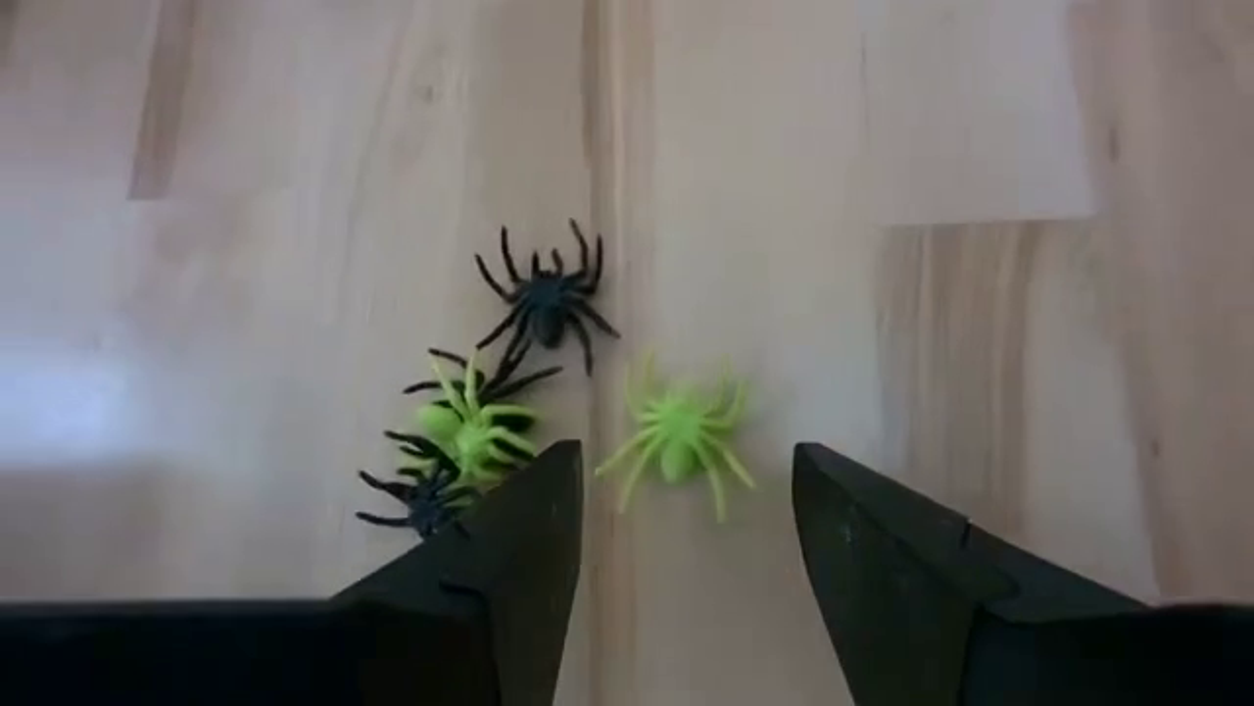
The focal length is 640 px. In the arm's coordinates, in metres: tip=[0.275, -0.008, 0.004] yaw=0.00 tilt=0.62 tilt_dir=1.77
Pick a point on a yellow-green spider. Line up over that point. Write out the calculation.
Yellow-green spider: at (680, 436)
Spot straight below the gripper: (694, 474)
Error right in the image ≈ -0.002 m
Error up in the image ≈ 0.007 m
Image right, in the arm's axes = (cos(yaw), sin(yaw)) = (cos(0.00), sin(0.00)) = (1.000, 0.000)
Image up, in the arm's axes = (-sin(yaw), cos(yaw)) = (0.000, 1.000)
Move = error right × image right + error up × image up = -0.002 × (1.000, 0.000) + 0.007 × (0.000, 1.000) = (-0.002, 0.007) m
Target = tip + move = (0.275, -0.008) + (-0.002, 0.007) = (0.273, -0.001) m
Distance to move = √((-0.002)² + 0.007²) = 0.007 m
Lined up before the move (within 0.02 m)? 0.007 < 0.02, so yes
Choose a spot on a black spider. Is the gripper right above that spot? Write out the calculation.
Black spider: at (545, 301)
Spot straight below the gripper: (694, 474)
Error right in the image ≈ -0.030 m
Error up in the image ≈ 0.036 m
Image right, in the arm's axes = (cos(yaw), sin(yaw)) = (cos(0.00), sin(0.00)) = (1.000, 0.000)
Image up, in the arm's axes = (-sin(yaw), cos(yaw)) = (0.000, 1.000)
Move = error right × image right + error up × image up = -0.030 × (1.000, 0.000) + 0.036 × (0.000, 1.000) = (-0.030, 0.036) m
Target = tip + move = (0.275, -0.008) + (-0.030, 0.036) = (0.245, 0.028) m
Distance to move = √((-0.030)² + 0.036²) = 0.047 m
Lined up (within 0.02 m)? 0.047 ≥ 0.02, so no
